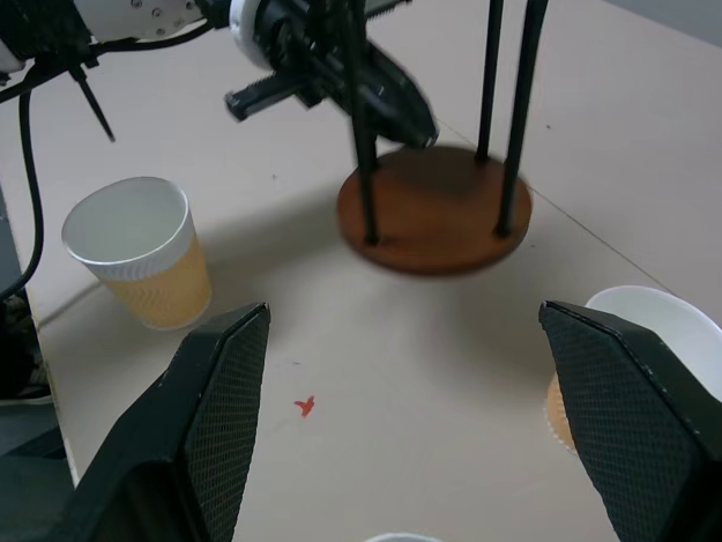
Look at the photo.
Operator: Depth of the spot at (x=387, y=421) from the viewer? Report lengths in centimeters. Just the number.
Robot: 27.9
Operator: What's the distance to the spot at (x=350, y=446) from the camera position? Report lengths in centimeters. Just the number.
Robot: 27.0
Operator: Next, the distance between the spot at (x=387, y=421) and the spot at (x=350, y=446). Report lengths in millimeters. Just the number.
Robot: 27
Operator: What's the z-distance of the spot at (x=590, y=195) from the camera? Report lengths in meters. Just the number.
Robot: 0.404
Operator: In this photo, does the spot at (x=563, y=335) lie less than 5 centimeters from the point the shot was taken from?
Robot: No.
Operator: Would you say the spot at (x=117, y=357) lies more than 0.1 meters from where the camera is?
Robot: Yes.
